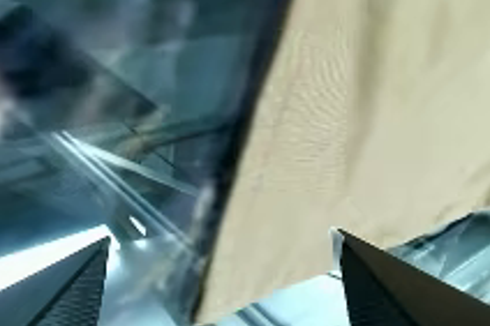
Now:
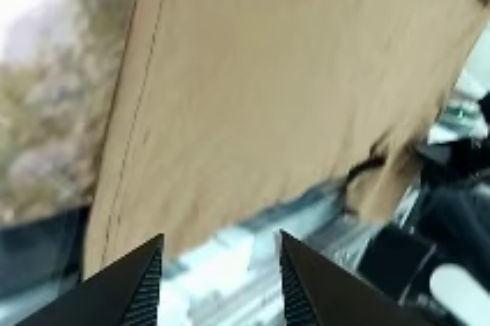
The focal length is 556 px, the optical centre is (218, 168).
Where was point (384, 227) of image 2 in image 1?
out of view
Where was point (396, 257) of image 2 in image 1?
out of view
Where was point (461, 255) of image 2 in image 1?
out of view
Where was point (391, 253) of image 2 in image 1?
out of view
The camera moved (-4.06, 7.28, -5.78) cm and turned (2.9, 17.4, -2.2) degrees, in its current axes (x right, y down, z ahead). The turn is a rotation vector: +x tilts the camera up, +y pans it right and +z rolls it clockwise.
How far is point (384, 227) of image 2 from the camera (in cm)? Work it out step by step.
Match in image 1: out of view, so can't triangulate
Estimated depth ~ 76.6 cm
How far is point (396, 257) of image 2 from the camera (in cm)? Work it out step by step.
Match in image 1: out of view, so can't triangulate
Estimated depth ~ 73.9 cm
